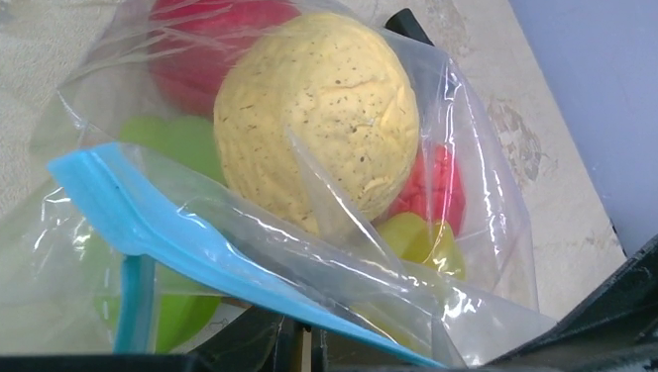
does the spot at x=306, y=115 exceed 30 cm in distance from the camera No.
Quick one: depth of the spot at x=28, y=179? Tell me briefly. That's 17.9 cm.
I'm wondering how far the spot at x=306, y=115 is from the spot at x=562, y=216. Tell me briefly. roughly 37.0 cm
